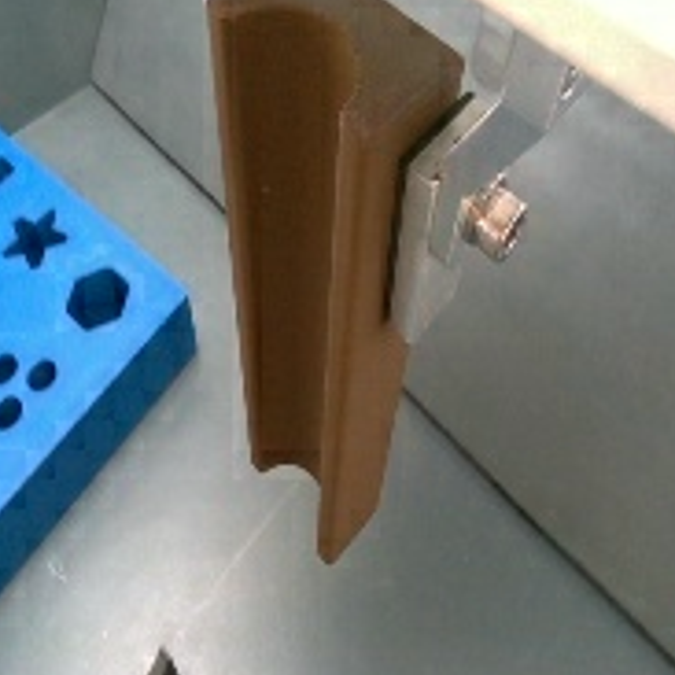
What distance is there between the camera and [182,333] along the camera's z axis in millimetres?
403

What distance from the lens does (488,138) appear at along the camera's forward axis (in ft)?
0.351

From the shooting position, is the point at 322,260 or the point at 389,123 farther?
the point at 322,260

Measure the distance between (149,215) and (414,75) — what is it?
1.396 feet

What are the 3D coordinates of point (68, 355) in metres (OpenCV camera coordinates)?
(-0.173, 0.009, 0.361)

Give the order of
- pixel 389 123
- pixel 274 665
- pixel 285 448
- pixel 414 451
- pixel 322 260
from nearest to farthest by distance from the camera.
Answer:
pixel 389 123, pixel 322 260, pixel 285 448, pixel 274 665, pixel 414 451

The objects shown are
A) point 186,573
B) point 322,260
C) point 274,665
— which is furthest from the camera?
point 186,573

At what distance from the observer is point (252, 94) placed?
132 mm

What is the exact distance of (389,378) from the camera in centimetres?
16.3

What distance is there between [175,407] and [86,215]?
0.128m

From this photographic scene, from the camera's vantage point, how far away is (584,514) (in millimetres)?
361

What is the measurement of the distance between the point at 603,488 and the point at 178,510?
0.871 ft

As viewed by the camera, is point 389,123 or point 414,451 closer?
point 389,123

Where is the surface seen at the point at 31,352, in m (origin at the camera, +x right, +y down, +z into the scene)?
(-0.198, 0.007, 0.361)

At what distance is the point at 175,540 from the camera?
14.27 inches

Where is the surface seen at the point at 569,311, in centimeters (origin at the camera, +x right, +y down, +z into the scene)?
(14.3, -1.2, 36.2)

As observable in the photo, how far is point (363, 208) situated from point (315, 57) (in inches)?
1.27

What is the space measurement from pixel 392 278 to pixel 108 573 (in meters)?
0.294

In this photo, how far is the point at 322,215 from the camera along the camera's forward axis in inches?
5.93

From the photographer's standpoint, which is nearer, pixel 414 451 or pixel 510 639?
pixel 510 639

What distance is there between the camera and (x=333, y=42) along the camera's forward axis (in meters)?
0.120

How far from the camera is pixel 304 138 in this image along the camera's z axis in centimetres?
13.9
